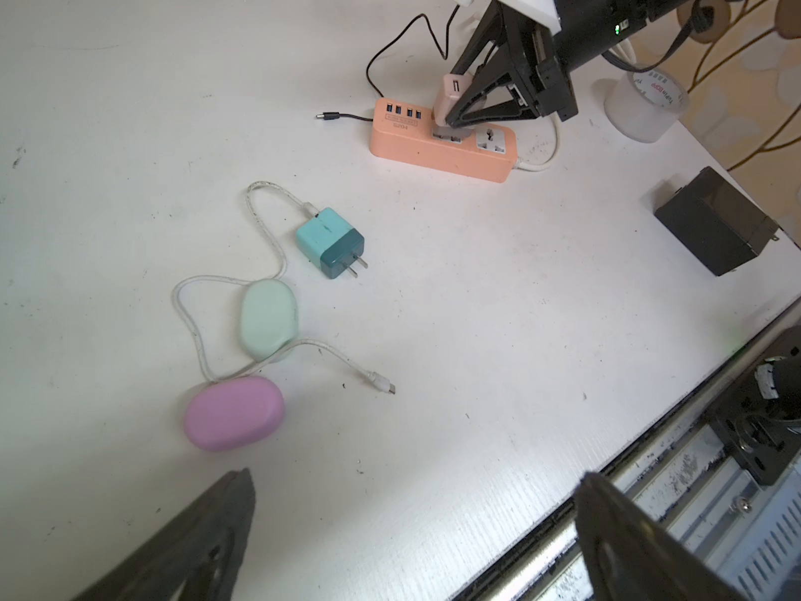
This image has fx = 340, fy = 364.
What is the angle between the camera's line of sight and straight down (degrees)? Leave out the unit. 26
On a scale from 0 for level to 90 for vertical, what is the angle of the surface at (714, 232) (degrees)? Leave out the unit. 87
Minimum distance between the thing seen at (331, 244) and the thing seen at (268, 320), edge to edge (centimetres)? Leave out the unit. 3.2
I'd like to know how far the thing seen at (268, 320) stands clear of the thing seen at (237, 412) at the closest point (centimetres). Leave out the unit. 1.4
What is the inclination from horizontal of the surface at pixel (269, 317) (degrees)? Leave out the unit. 2
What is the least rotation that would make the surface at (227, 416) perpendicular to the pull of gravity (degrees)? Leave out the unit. 3
